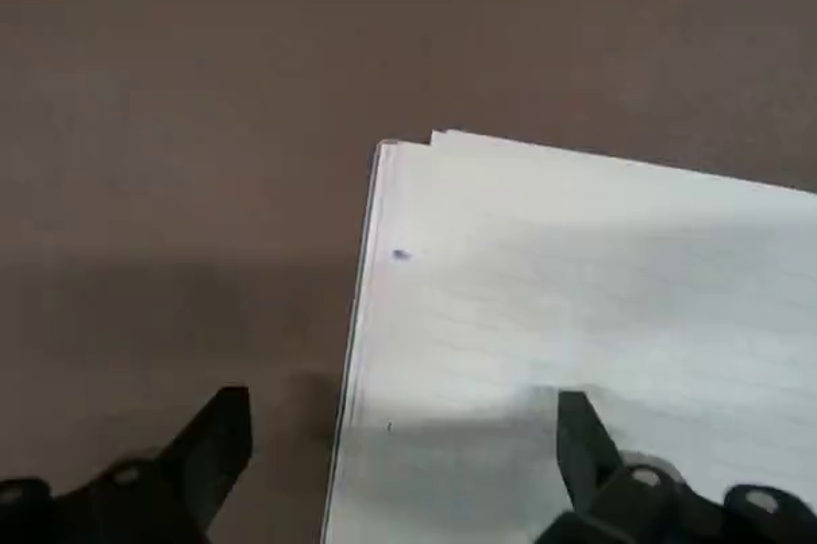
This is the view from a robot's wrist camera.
### What's the offset between my fingertips and the notebook at column 694, row 300, per axis of my own frame in inches?
right by 3.3; up by 1.2; forward by 0.1

